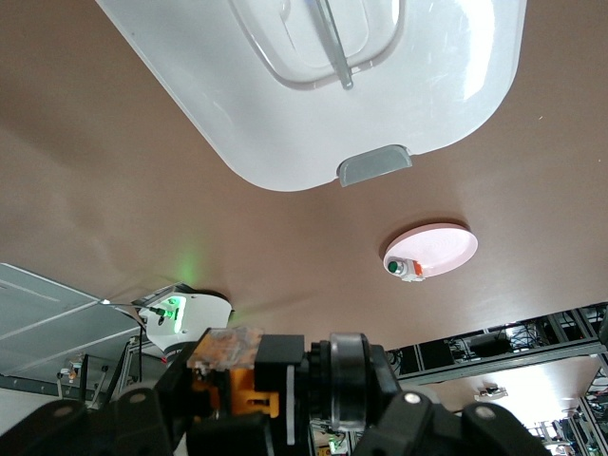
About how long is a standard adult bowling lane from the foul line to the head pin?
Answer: About 18 metres (60 feet)
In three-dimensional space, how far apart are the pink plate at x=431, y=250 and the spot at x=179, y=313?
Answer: approximately 55.0 cm
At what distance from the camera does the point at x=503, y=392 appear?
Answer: approximately 201.3 cm
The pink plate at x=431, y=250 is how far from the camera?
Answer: approximately 73.2 cm
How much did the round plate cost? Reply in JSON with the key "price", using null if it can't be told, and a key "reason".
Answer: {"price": null, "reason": "The photo doesn't show what the plate cost."}
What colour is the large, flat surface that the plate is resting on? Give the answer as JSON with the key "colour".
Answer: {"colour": "brown"}
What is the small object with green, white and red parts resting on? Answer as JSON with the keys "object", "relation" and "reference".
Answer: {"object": "small green, white and red object", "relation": "on", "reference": "round pink plate"}
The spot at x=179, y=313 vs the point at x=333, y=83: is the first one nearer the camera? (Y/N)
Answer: N
